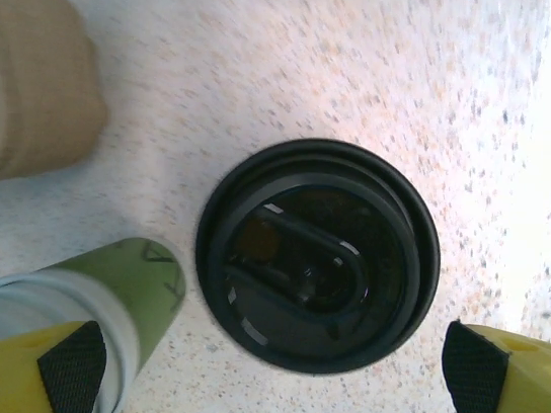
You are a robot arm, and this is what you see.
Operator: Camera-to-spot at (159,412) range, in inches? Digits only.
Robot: 12.4
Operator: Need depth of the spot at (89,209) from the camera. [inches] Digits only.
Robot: 11.3
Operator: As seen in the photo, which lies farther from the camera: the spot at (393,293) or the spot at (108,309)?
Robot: spot at (108,309)
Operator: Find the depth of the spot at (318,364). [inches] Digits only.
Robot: 5.5
